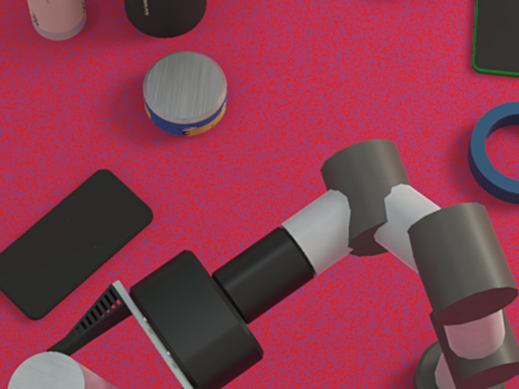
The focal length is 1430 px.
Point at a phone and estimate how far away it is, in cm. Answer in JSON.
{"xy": [70, 243], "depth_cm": 139.2}
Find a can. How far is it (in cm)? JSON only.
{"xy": [185, 93], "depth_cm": 143.6}
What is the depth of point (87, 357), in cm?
135.0
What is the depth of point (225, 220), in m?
1.414
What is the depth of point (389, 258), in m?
1.399
